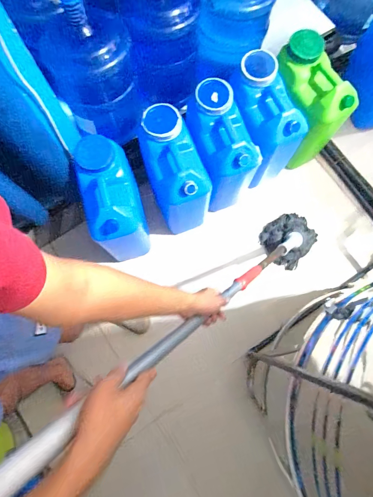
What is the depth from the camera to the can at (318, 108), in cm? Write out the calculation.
Opposite edges: (301, 29), (311, 159)
True size parallel to the image plane ≈ 49.8 cm
Apparent size = √((311 − 301)² + (159 − 29)²) = 130 px
Focal length ≈ 310 px
Distance = focal length × true size ÷ apparent size = 310 × 49.8 ÷ 130 = 118.8 cm
